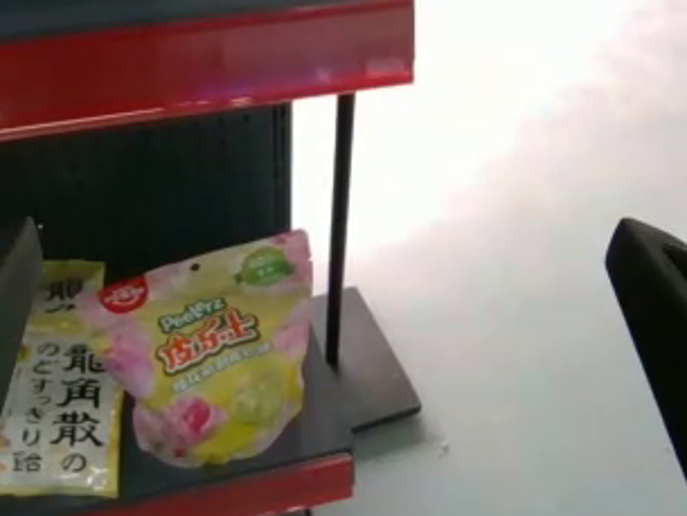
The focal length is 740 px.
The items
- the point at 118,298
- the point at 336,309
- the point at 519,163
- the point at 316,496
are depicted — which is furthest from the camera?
the point at 519,163

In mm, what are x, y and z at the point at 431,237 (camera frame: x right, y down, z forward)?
(192, -42, 1675)

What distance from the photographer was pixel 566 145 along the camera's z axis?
6.361 feet

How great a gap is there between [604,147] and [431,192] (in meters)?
0.495

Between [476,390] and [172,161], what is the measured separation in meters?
0.872

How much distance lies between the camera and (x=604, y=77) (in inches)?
84.69

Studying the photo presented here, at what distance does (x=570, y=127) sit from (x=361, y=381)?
1008mm

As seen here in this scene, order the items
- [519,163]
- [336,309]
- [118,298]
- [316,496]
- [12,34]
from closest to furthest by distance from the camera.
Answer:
[12,34]
[118,298]
[316,496]
[336,309]
[519,163]

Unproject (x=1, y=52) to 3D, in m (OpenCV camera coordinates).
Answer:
(-0.141, -0.085, 0.294)

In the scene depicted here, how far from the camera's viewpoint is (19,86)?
0.984 feet

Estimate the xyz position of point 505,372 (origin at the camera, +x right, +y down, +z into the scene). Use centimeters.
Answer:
(30.9, 22.3, 146.0)

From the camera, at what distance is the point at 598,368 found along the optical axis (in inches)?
58.72

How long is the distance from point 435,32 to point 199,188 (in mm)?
1616

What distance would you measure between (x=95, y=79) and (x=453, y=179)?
155.3 cm

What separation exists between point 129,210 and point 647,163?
152.2 cm

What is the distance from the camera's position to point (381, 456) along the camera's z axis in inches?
51.64

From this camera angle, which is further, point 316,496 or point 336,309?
point 336,309

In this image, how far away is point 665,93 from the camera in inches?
83.79

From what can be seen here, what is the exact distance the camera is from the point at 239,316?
56.0 cm

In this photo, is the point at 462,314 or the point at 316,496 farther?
the point at 462,314

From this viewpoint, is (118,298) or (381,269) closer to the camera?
(118,298)

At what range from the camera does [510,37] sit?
2243 millimetres

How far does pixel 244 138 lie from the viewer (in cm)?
76.0
